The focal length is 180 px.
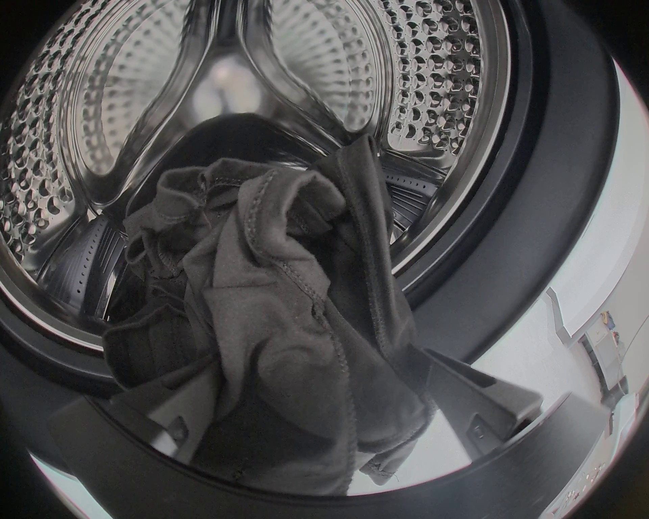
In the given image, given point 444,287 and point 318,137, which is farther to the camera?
point 318,137

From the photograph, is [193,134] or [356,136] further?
[356,136]

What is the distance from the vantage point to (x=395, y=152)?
261 millimetres

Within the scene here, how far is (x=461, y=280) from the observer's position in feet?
0.280

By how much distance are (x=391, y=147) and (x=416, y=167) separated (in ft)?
0.249

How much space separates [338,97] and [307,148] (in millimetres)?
98

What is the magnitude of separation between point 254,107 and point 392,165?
209 mm

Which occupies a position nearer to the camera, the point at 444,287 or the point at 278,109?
the point at 444,287

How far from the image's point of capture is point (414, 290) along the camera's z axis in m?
0.098

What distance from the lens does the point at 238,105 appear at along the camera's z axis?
0.154 m

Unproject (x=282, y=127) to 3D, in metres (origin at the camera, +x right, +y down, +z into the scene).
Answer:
(-0.055, -0.177, 0.200)

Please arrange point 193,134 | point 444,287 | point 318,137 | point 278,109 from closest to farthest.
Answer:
1. point 444,287
2. point 193,134
3. point 278,109
4. point 318,137

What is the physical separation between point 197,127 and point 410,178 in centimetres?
26.6

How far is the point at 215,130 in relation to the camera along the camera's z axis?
0.161 m

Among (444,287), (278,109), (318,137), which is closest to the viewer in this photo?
(444,287)

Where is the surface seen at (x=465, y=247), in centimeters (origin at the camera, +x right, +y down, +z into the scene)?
(8.1, -0.7, 8.4)

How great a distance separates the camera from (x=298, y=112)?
7.64 inches

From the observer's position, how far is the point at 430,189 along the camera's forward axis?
0.578 feet

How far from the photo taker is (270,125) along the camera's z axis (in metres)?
0.190

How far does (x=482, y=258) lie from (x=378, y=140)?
0.299 metres

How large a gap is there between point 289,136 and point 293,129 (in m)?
0.011

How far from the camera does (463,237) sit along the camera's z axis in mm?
85

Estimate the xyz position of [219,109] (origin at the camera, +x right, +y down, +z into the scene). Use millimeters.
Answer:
(-122, -174, 147)
